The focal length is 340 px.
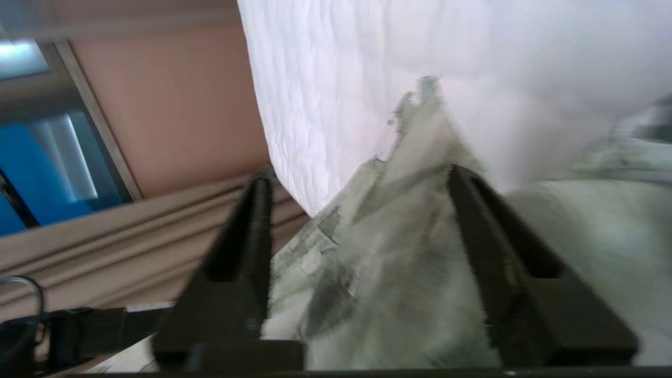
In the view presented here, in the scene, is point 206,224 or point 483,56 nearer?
point 483,56

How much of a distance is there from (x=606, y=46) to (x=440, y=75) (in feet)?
0.393

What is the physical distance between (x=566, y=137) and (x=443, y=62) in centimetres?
10.9

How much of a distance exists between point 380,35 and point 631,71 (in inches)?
8.92

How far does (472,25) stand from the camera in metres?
0.232

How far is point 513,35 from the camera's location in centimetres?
20.3

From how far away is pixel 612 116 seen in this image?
175 mm

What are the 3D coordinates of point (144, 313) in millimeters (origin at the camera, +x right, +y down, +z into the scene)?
(-258, 165, 447)

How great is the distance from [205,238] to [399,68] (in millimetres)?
1295

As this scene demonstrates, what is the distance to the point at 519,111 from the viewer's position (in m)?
0.211

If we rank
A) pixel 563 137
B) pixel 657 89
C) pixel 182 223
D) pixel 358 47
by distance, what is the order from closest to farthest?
pixel 657 89 < pixel 563 137 < pixel 358 47 < pixel 182 223

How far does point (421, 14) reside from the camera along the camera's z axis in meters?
0.275

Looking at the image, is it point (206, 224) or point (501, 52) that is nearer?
point (501, 52)

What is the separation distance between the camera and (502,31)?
210mm

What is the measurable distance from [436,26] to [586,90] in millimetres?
126

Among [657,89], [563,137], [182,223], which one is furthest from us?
[182,223]

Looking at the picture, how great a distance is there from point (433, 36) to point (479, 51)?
0.170ft

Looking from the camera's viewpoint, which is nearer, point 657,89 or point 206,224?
point 657,89

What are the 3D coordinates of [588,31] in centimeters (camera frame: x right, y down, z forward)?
(12.9, -8.1, 16.8)

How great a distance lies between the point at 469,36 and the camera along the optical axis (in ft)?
0.775

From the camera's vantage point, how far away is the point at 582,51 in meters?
0.174

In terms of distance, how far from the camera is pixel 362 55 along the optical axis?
15.17 inches

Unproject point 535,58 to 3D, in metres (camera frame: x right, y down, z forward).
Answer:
(0.115, -0.077, 0.192)
